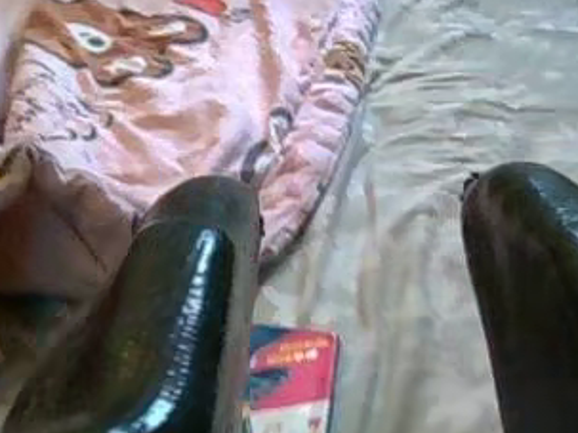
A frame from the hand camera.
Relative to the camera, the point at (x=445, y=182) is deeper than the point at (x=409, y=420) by 0.22 metres.
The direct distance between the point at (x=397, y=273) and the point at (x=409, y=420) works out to 0.14 metres.
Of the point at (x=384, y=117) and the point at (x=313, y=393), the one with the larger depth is the point at (x=384, y=117).
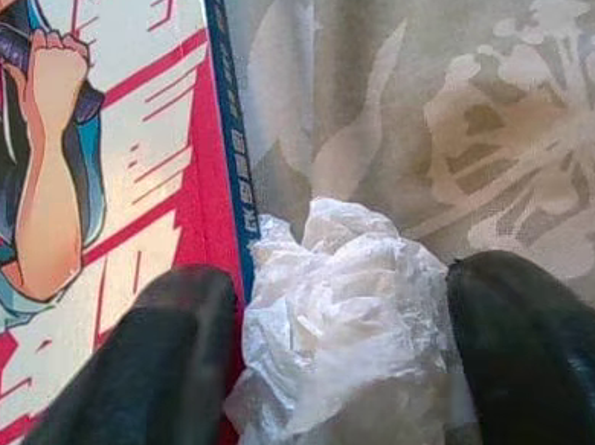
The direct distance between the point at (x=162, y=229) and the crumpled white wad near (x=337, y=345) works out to 0.04 metres.
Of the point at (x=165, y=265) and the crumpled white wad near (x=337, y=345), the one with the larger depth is the point at (x=165, y=265).
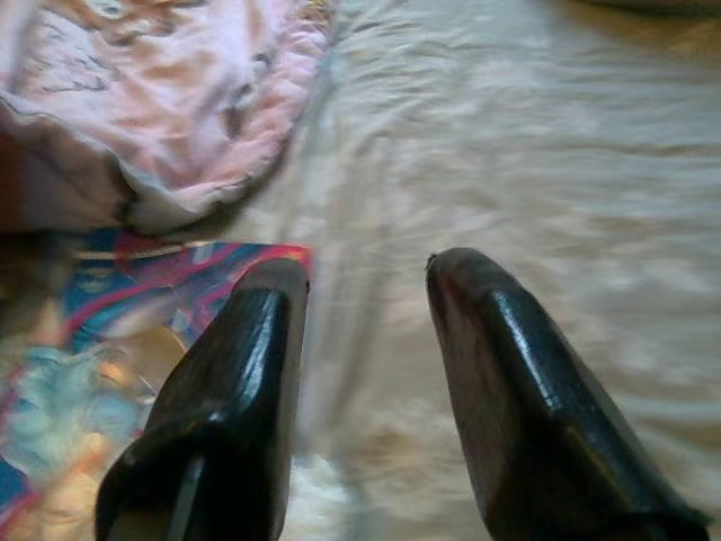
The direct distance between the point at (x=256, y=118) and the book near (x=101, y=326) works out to 0.23 metres.
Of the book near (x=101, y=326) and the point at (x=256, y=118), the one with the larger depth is the point at (x=256, y=118).
